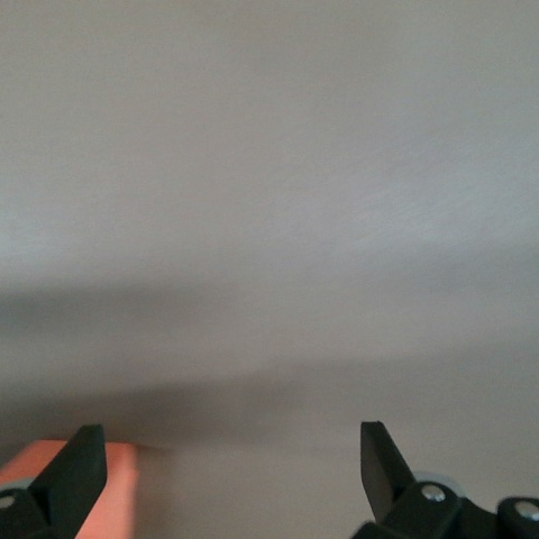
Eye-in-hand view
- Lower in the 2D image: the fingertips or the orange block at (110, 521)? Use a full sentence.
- In the 2D image, the orange block at (110, 521) appears lower than the fingertips.
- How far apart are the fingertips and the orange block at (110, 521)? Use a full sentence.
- The separation between the fingertips and the orange block at (110, 521) measures 0.143 metres.
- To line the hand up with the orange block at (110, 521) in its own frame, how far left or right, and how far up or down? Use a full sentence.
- The alignment correction needed for the orange block at (110, 521) in the end effector's frame is 0.076 metres to the left and 0.094 metres down.
